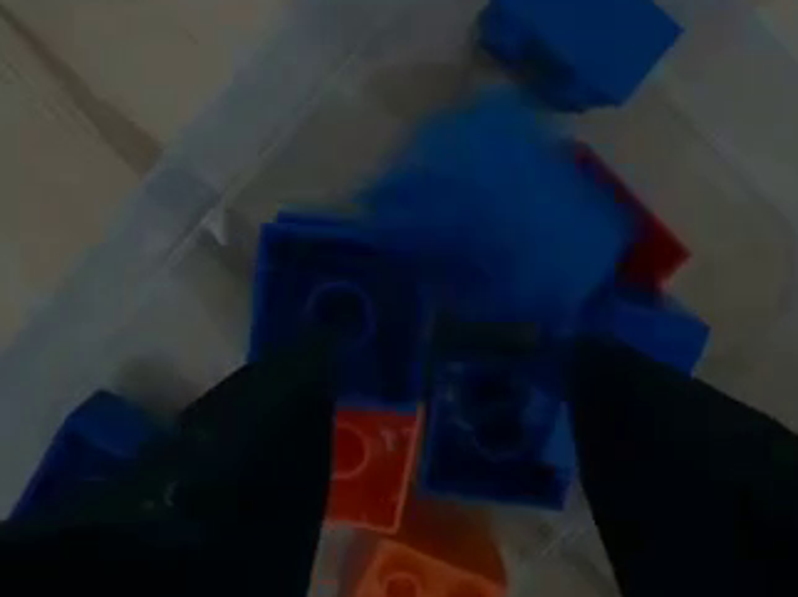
If you use the small blue block at pixel (571, 28) as a reference, is the orange brick at pixel (422, 583) on the left or the right in the photo?
Answer: left
The small blue block at pixel (571, 28) doesn't move. Which direction in the frame, up or down, does the orange brick at pixel (422, 583) have to travel to reach it?
Answer: up
Looking at this image, if the gripper moves 0.06 meters forward, will the fingertips travel beyond the orange brick at pixel (422, 583)?
Answer: yes
